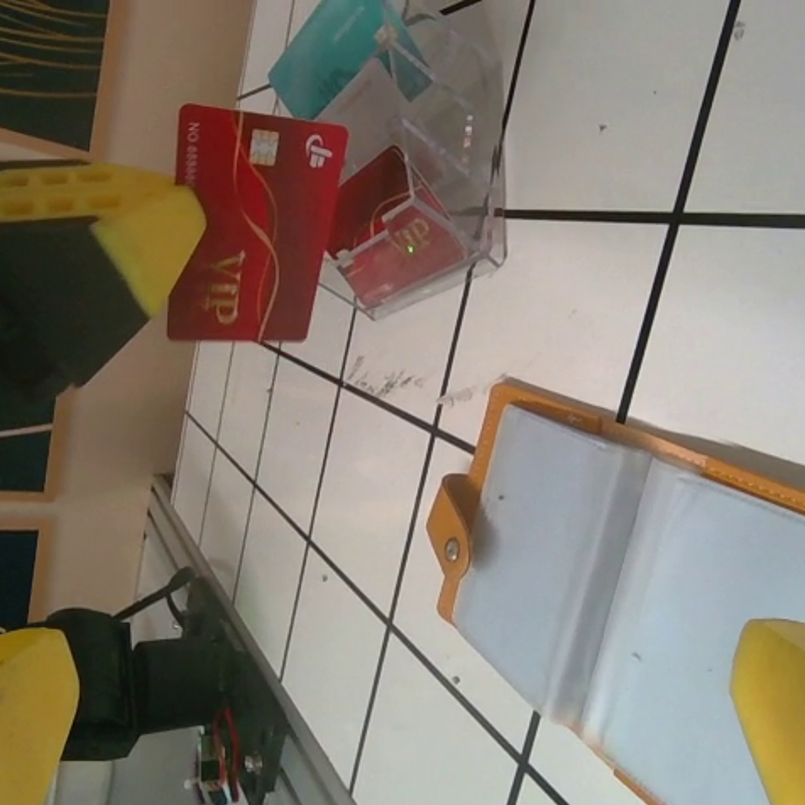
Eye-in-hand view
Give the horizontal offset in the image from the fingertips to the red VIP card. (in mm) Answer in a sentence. I need to move sideways to line up with the red VIP card, and the move is 48 millimetres to the left.
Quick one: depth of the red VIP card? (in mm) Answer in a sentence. Seen from the camera, the red VIP card lies at a depth of 225 millimetres.
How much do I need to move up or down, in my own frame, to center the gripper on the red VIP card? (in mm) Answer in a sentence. Aligning the fingers with the red VIP card, as seen in the wrist camera, takes a vertical move of 30 millimetres up.
